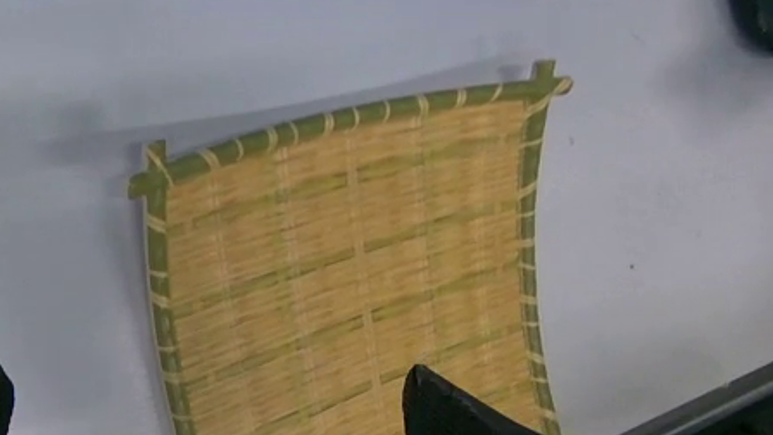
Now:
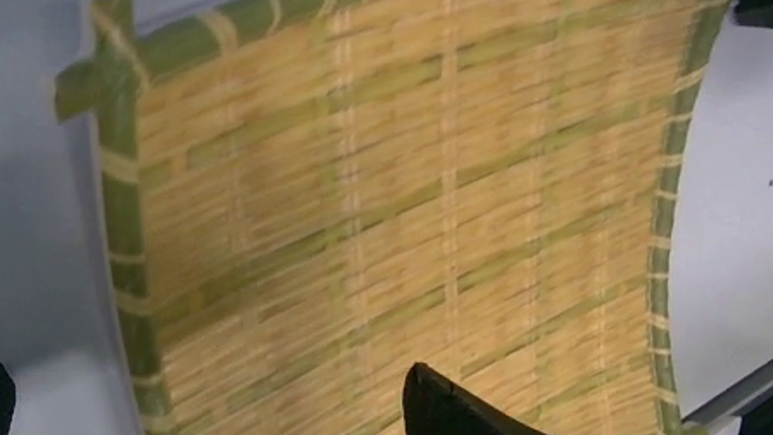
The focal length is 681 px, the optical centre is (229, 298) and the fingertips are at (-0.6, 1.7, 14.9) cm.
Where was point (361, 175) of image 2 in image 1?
[298, 240]
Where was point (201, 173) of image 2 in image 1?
[200, 232]
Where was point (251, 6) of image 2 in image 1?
[226, 147]
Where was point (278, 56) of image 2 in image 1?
[244, 172]
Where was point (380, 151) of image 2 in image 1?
[310, 227]
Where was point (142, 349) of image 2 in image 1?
[165, 329]
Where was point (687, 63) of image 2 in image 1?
[523, 179]
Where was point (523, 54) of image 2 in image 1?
[402, 173]
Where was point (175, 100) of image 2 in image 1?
[186, 193]
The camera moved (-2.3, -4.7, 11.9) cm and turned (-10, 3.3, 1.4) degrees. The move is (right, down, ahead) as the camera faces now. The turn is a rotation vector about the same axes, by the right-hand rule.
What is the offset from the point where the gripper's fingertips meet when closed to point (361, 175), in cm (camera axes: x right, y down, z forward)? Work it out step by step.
In image 1: (298, 240)
Lens distortion: small
Without the rotation = (298, 240) rotated by (10, -3.3, -1.4) degrees = (257, 116)
Shift in x = 257 − 361 = -104 px
Pixels from centre = 257 − 229 = 28 px
Depth = (focal length × move right − pixels from centre × move ahead) ÷ shift = (681 × (-2.3) − 28 × 11.9) ÷ (-104) = (-1566.3 − 333.2) ÷ (-104) = -1899.5 ÷ (-104) = 18.3 cm
Right of the camera = (x − centre x) × depth ÷ focal length = (361 − 229) × 18.3 ÷ 681 = 3.5 cm
Down from the camera = (y − centre y) × depth ÷ focal length = (175 − 298) × 18.3 ÷ 681 = -3.3 cm
Offset = (right, down, depth) − fingertips = (3.5, -3.3, 18.3) − (-0.6, 1.7, 14.9) = (4.1, -5.0, 3.4) cm
Between the fingers? no
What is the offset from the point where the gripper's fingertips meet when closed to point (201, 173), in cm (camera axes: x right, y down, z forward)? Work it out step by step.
In image 1: (200, 232)
Lens distortion: small
Without the rotation = (200, 232) rotated by (10, -3.3, -1.4) degrees = (156, 109)
Shift in y = 109 − 173 = -64 px
Pixels from centre = 109 − 298 = -189 px
Depth = (focal length × move down − pixels from centre × move ahead) ÷ shift = (681 × (-4.7) − (-189) × 11.9) ÷ (-64) = (-3200.7 − (-2249.1)) ÷ (-64) = -951.6 ÷ (-64) = 14.9 cm
Right of the camera = (x − centre x) × depth ÷ focal length = (201 − 229) × 14.9 ÷ 681 = -0.6 cm
Down from the camera = (y − centre y) × depth ÷ focal length = (173 − 298) × 14.9 ÷ 681 = -2.7 cm
Offset = (right, down, depth) − fingertips = (-0.6, -2.7, 14.9) − (-0.6, 1.7, 14.9) = (0.0, -4.4, 0.0) cm
Between the fingers? no
